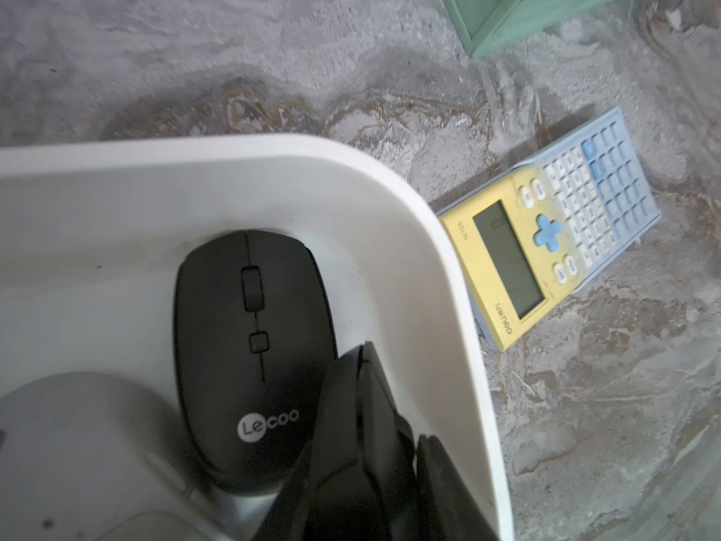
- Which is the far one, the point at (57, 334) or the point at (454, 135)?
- The point at (454, 135)
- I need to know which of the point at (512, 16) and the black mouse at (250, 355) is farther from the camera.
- The point at (512, 16)
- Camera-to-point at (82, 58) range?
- Approx. 4.9 inches
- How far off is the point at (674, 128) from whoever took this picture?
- Approx. 9.4 inches
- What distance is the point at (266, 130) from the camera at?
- Approx. 5.7 inches
